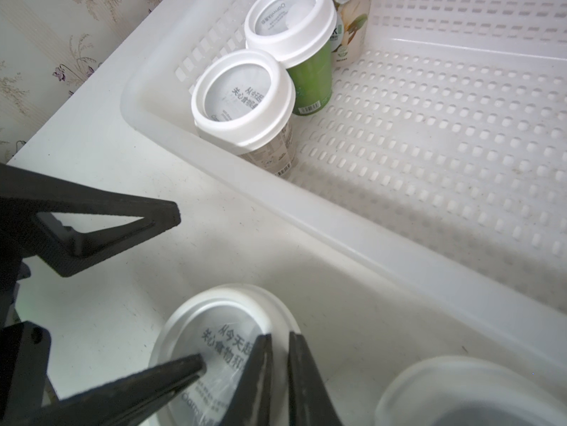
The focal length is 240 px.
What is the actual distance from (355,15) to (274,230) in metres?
0.192

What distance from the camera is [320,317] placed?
0.561 feet

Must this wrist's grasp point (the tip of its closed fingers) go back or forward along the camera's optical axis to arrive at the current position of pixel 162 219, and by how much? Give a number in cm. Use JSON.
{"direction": "forward", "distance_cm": 4.6}

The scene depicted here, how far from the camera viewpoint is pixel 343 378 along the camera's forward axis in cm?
15.4

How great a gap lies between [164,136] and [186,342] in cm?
10.7

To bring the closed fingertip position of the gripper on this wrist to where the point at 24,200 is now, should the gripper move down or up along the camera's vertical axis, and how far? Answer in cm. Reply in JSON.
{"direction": "up", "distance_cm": 5.5}

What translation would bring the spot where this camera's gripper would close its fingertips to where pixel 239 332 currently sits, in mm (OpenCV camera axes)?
(-16, -3, 5)

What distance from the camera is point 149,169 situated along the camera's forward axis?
280 millimetres

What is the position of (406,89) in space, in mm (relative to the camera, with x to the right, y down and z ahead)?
(115, -108, 227)

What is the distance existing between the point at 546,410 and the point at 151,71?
24.8 centimetres

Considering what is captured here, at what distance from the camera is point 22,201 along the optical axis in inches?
3.69

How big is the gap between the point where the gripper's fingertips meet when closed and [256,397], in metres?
0.031

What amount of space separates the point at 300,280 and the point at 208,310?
0.310 feet

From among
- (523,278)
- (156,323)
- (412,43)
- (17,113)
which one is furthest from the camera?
(17,113)

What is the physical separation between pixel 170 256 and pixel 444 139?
0.845ft

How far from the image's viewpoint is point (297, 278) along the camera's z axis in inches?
7.32

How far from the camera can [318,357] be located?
0.531 ft

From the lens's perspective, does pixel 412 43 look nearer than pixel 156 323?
No

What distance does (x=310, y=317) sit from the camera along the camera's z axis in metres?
0.173

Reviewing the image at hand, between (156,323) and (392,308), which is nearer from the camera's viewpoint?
(392,308)

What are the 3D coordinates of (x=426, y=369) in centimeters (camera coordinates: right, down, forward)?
(5.3, 5.5, 9.1)

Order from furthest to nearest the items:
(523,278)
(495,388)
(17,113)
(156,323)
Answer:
(17,113) > (156,323) > (523,278) > (495,388)

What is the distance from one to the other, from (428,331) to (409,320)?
0.44 inches

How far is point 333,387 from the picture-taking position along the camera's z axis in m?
0.153

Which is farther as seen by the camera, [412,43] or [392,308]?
[412,43]

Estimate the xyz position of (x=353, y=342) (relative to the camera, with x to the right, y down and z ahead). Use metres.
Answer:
(0.046, 0.080, 0.160)

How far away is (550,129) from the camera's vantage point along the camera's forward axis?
181 millimetres
